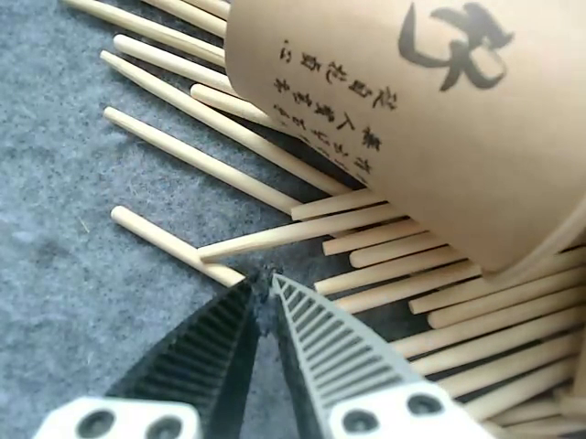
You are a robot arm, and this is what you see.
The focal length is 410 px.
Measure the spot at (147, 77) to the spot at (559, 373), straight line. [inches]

6.6 inches

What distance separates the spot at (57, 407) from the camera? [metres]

0.131 metres

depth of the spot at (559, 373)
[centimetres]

13.3 centimetres

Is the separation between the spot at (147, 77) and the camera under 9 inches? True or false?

true

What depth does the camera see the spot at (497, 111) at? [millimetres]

75 millimetres

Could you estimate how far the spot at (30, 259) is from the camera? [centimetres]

13.7 centimetres

